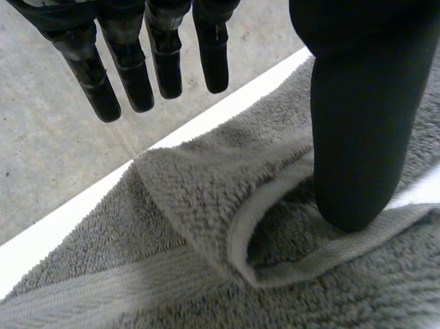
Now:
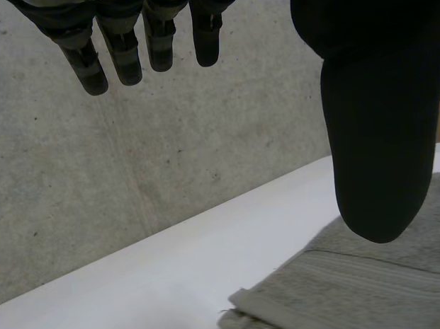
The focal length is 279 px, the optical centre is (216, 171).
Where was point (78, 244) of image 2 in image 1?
[59, 177]
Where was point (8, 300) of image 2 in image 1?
[2, 243]
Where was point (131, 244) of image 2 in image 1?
[116, 168]
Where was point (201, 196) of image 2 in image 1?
[181, 106]
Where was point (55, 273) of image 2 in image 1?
[44, 210]
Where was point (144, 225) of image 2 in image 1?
[126, 146]
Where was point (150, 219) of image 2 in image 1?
[130, 139]
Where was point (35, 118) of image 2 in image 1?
out of view
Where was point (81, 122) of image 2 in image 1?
[17, 36]
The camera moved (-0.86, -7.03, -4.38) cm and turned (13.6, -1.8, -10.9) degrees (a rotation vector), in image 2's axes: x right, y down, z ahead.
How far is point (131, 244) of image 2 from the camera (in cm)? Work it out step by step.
In image 1: (116, 168)
Lens distortion: small
Corrected for the turn = (116, 168) rotated by (-13.6, 1.8, 10.9) degrees = (120, 216)
Parallax in y = 216 - 244 = -28 px
Pixels from centre = 216 - 171 = 45 px
Depth = (focal length · move down - pixels from centre · move ahead) / parallax = (279 · (-7.03) - 45 · (-4.38)) / (-28) = (-1961.37 - (-197.1)) / (-28) = -1764.27 / (-28) = 63.0 cm
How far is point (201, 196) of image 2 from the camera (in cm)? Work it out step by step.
In image 1: (181, 106)
Lens distortion: small
Corrected for the turn = (181, 106) rotated by (-13.6, 1.8, 10.9) degrees = (197, 169)
Parallax in y = 169 - 196 = -27 px
Pixels from centre = 169 - 171 = -2 px
Depth = (focal length · move down - pixels from centre · move ahead) / parallax = (279 · (-7.03) - (-2) · (-4.38)) / (-27) = (-1961.37 - 8.76) / (-27) = -1970.13 / (-27) = 73.0 cm
